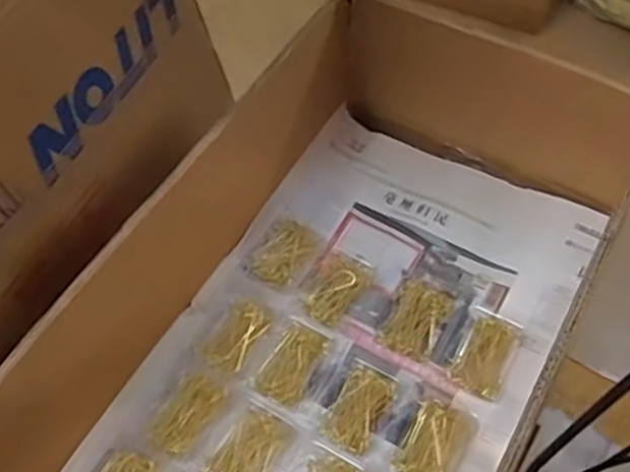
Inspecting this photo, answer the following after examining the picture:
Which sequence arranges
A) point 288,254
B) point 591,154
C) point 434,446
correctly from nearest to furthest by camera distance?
point 434,446, point 591,154, point 288,254

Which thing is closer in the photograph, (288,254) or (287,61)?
(287,61)

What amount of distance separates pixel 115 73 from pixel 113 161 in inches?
3.26

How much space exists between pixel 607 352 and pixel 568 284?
0.595m

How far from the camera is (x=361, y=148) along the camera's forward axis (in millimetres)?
789

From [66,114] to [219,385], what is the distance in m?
0.275

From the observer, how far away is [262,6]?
194.1 cm

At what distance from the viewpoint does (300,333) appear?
660 mm

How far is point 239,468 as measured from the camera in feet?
1.994

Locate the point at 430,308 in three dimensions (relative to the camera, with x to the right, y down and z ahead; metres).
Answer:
(0.109, 0.069, 0.655)

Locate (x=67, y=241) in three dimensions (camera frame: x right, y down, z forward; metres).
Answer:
(-0.229, 0.005, 0.669)

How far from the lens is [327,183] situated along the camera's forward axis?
759mm

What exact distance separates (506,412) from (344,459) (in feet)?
0.486

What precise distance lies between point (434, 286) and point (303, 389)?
0.157 m

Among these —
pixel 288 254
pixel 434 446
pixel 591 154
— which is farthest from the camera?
pixel 288 254

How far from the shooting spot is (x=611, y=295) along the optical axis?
1.199 metres

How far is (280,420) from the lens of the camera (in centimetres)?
62.7

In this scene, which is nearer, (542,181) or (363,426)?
(363,426)

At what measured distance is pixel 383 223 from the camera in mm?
733

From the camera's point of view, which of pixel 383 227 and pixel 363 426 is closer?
pixel 363 426

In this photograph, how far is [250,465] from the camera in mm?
610

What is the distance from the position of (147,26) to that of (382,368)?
39.6 cm

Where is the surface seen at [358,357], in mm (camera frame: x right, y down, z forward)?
(42, 114, 657)
